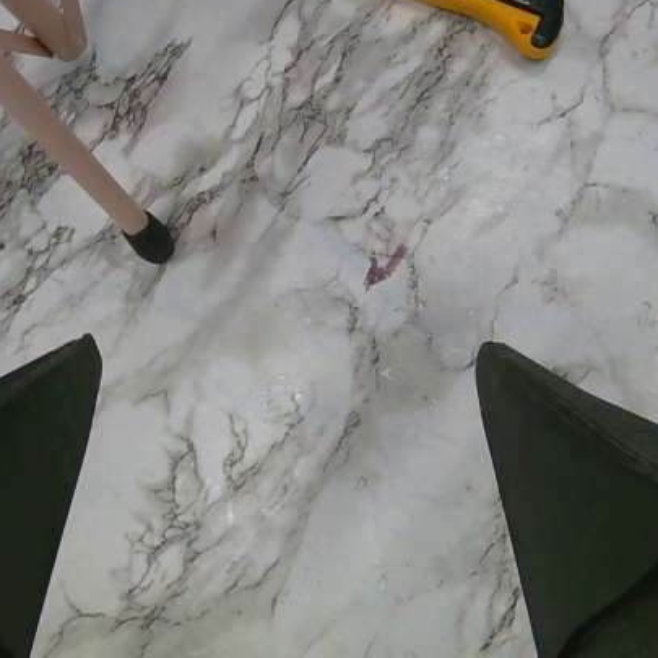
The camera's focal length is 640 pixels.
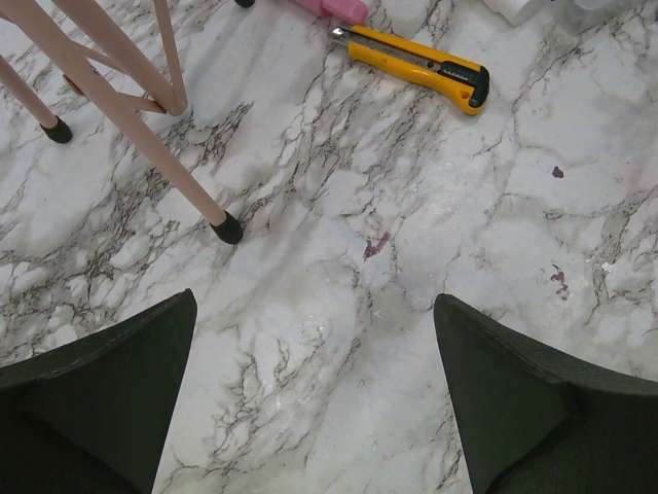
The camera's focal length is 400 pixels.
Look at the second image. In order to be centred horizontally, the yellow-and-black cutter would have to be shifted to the left.
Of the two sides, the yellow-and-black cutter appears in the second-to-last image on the right.
